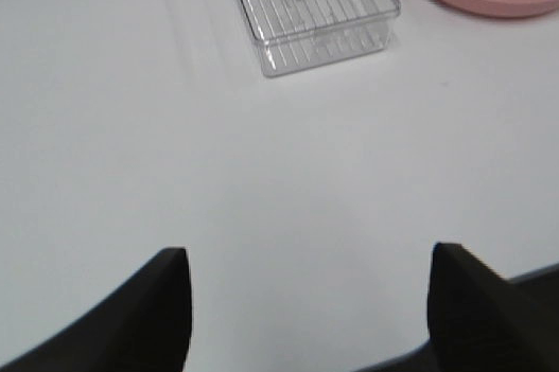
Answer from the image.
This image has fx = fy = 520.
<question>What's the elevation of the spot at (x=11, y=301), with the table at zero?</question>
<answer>Approx. 0.000 m.</answer>
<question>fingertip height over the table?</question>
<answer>Approx. 0.237 m.</answer>
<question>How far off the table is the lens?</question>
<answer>Approx. 0.355 m.</answer>
